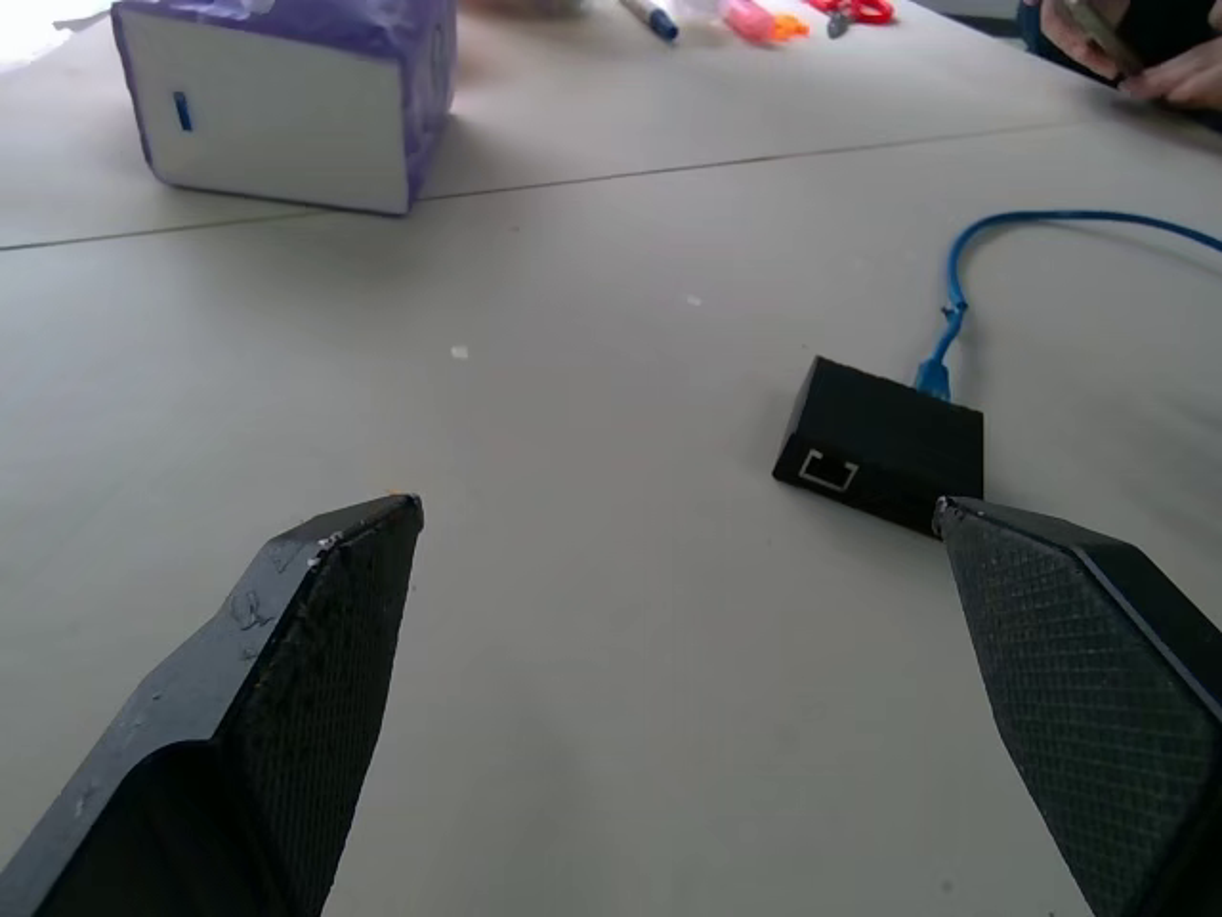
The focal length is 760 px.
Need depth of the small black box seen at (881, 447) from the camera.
20.9 centimetres

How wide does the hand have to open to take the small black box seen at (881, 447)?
5.5 centimetres

